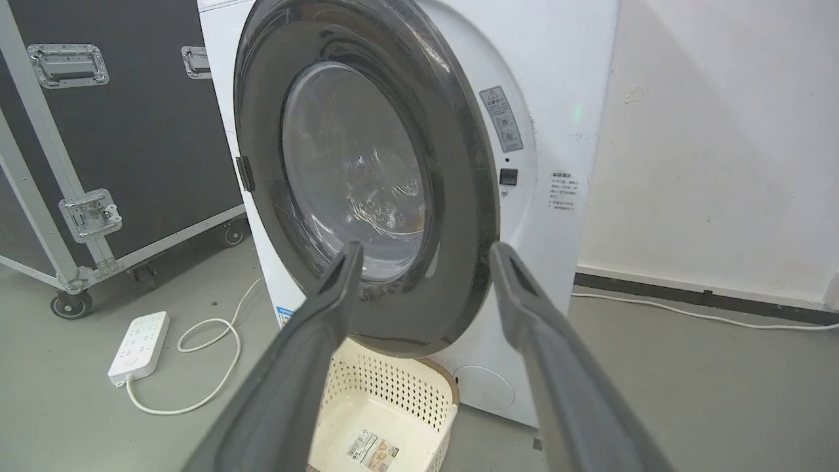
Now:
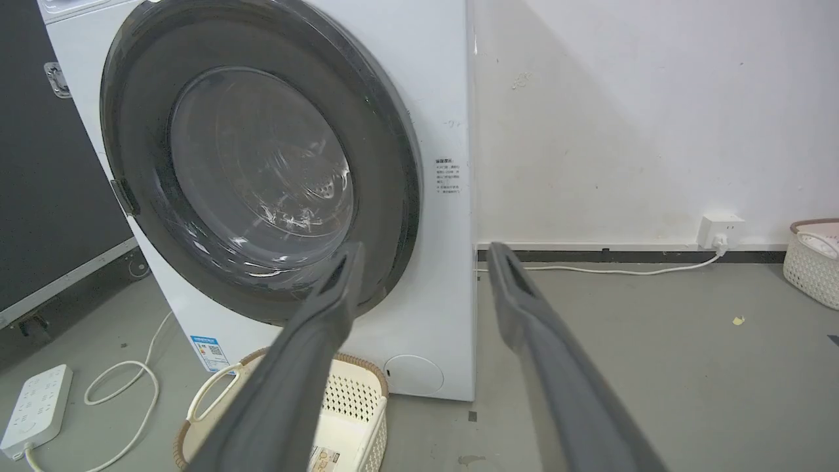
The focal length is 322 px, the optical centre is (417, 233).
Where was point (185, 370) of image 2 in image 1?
[264, 335]
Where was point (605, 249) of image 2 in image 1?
[708, 291]
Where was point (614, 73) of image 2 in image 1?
[750, 95]
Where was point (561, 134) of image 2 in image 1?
[675, 157]
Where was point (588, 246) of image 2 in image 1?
[687, 285]
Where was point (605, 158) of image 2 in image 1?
[724, 189]
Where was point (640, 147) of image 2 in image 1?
[770, 182]
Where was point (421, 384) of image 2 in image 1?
[488, 399]
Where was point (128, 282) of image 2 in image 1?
[222, 248]
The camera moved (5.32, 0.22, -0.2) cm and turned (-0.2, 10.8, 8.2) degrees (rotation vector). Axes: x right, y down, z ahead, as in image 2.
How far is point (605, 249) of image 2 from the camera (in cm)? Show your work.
In image 1: (708, 291)
Lens distortion: too large to triangulate
Depth by eye ~ 98.0 cm
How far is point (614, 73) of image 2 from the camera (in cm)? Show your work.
In image 1: (750, 95)
Lens distortion: too large to triangulate
Depth by eye ~ 78.7 cm
